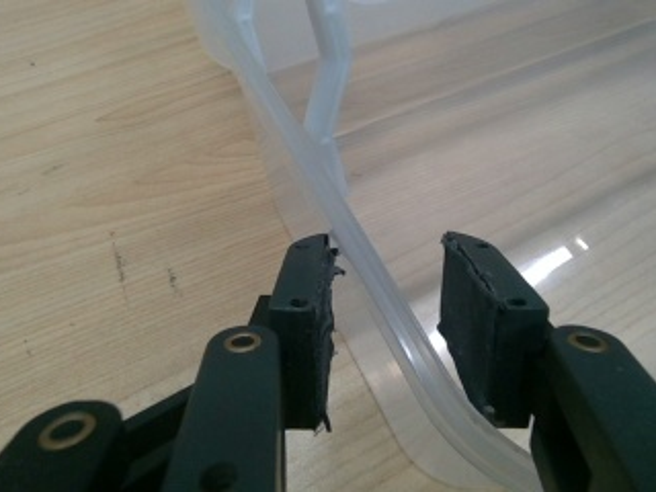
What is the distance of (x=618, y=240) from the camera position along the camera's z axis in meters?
0.21

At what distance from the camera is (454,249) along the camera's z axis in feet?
0.31

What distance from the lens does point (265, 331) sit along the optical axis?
0.07 m

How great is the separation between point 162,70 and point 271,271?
0.16 metres

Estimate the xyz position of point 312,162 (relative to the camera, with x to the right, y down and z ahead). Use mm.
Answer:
(-4, -24, 128)

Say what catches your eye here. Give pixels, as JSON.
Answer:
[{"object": "clear plastic box", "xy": [564, 173]}]

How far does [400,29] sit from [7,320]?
0.28 meters

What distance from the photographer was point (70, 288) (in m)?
0.20

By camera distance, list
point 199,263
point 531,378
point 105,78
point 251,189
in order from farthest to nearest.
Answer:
point 105,78 → point 251,189 → point 199,263 → point 531,378

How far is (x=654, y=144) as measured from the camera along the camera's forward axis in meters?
0.24

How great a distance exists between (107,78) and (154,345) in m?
0.18

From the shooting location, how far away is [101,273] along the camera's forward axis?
20.7cm

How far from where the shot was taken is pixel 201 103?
26.2cm

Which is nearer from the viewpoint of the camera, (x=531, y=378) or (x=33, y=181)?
(x=531, y=378)

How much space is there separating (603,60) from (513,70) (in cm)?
6.0

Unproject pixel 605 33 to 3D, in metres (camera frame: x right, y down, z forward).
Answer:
(0.184, -0.140, 0.286)

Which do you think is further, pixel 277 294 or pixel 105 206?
pixel 105 206

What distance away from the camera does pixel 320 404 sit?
80 mm
